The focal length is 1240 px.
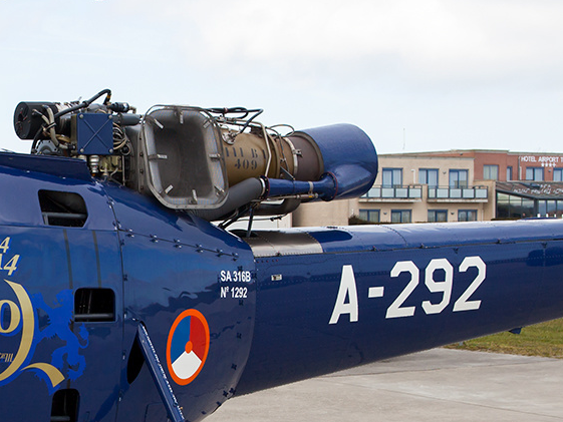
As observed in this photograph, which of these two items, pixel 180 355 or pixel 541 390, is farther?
pixel 541 390

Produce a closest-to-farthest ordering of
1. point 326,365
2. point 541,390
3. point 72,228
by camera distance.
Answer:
point 72,228, point 326,365, point 541,390

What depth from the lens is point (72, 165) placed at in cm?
711

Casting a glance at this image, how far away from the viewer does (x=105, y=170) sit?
7.46 meters

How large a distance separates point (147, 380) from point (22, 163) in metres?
1.46

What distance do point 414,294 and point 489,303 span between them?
0.67 m

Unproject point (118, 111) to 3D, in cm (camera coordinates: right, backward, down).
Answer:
(-98, -754, -60)

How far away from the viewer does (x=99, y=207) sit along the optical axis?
7086mm

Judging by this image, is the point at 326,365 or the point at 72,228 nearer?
the point at 72,228

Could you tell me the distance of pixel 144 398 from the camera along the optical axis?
23.6ft

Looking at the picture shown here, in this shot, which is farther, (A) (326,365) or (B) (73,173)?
(A) (326,365)

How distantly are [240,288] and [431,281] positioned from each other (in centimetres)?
159

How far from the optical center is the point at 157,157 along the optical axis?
24.5ft

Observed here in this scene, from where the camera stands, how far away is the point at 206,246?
298 inches

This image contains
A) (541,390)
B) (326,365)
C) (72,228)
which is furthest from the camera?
(541,390)

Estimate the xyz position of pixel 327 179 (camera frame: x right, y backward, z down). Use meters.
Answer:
(0.28, -8.20, -0.19)

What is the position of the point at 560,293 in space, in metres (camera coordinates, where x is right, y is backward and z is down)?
(1.97, -9.44, 0.61)

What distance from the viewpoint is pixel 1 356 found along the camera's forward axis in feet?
21.0

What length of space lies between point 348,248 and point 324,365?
80 centimetres

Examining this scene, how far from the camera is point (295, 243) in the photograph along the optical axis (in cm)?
822

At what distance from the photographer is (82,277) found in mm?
6826

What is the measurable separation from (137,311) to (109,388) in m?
0.47

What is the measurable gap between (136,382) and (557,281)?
11.8 feet
